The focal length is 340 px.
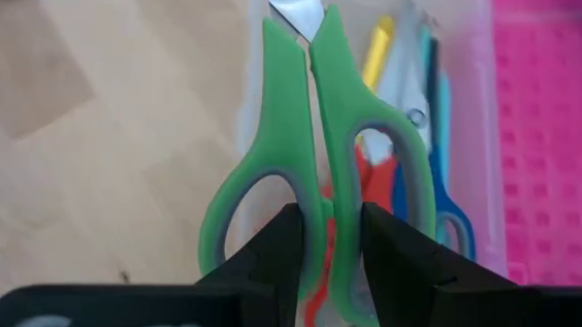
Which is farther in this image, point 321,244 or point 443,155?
point 443,155

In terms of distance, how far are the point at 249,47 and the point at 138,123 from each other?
7.7 centimetres

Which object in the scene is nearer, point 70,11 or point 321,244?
point 321,244

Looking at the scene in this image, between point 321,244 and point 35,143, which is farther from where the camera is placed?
point 35,143

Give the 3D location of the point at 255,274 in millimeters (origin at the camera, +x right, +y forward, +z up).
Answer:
(-6, 61, -20)

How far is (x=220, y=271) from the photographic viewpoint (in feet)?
0.21

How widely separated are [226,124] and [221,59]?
0.04 meters

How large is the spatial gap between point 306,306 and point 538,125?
171 millimetres

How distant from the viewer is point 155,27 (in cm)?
19.4

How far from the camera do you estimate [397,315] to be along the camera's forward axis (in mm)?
74

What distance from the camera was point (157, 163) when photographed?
18.3cm

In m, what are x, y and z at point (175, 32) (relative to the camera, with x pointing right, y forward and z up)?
(-0.067, 0.195, 0.077)

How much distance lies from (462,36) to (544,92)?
2.44 inches

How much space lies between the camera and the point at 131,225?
17.6 cm

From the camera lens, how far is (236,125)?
0.19 metres

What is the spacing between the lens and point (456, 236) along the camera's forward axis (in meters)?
0.17

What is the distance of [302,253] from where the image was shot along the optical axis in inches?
3.87

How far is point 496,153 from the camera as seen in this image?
0.579 ft

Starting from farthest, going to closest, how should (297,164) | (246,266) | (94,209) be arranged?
1. (94,209)
2. (297,164)
3. (246,266)

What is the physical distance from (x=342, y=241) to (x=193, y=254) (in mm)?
106

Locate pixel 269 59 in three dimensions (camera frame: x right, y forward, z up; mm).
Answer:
(-6, 97, 30)

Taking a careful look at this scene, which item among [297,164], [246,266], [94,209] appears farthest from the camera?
[94,209]

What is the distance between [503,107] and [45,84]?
10.22 inches
